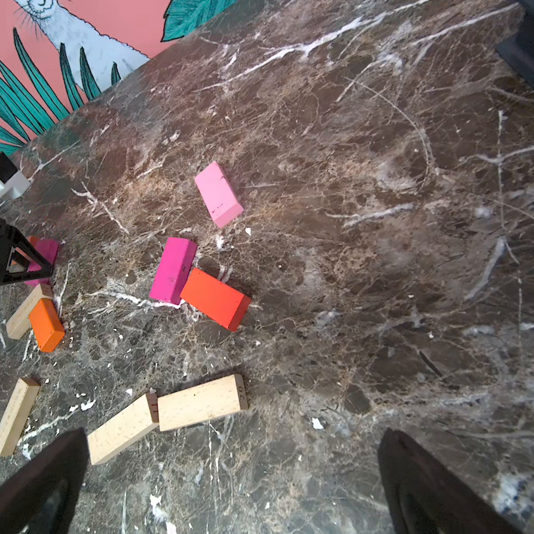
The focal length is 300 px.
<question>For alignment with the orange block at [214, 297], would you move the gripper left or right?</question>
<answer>left</answer>
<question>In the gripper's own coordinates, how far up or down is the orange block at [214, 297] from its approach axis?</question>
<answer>4.3cm down</answer>
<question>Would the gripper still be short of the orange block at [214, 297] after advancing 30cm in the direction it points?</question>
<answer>no</answer>
